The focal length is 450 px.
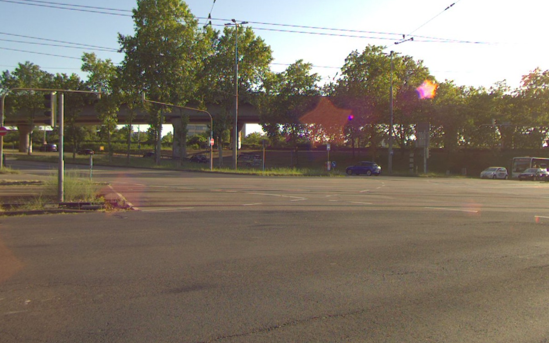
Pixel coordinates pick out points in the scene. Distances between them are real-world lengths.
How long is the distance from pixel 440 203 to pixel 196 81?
50918 mm

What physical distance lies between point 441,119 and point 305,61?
76.5ft

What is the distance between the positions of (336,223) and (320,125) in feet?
232

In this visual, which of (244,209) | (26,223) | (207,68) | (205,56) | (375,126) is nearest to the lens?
(26,223)

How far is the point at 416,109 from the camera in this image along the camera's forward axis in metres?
63.0

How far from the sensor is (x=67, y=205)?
1185 centimetres

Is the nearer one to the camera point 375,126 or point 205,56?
point 205,56

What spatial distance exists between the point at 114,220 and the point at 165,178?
15.1 m

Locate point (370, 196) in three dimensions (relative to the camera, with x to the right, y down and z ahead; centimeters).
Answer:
(348, 87, 1674)

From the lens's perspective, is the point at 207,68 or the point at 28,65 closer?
the point at 207,68

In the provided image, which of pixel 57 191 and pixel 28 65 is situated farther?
pixel 28 65

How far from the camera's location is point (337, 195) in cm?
1733

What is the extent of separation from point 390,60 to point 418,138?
1578 cm

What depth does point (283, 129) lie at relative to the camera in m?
73.0

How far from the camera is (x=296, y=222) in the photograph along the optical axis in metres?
9.81

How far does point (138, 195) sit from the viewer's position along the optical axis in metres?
15.0

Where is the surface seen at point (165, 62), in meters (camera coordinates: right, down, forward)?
(-10.62, -10.15, 42.76)

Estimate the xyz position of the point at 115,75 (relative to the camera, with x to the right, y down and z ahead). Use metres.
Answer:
(-17.96, -10.37, 49.39)

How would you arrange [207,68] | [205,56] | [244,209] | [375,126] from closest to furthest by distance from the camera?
[244,209] < [205,56] < [207,68] < [375,126]

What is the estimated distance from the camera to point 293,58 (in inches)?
2916

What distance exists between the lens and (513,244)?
8.10 m

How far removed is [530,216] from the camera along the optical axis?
1202 centimetres

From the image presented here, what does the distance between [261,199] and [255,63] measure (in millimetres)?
37577
